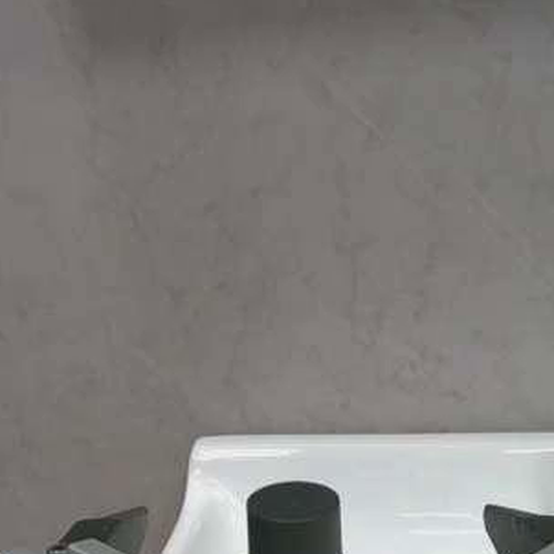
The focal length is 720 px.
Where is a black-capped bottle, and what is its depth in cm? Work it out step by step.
Location: (296, 534)
Edge pixels: (249, 535), (340, 532)
Apparent size = √((340 - 249)² + (535 - 532)²) = 91 px
Real size ≈ 3.2 cm
Distance from the camera = focal length × real size / apparent size = 720 × 3.2 / 91 = 25.3 cm
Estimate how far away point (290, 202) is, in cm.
43.2
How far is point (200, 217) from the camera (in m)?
0.441
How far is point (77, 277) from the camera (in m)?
0.461
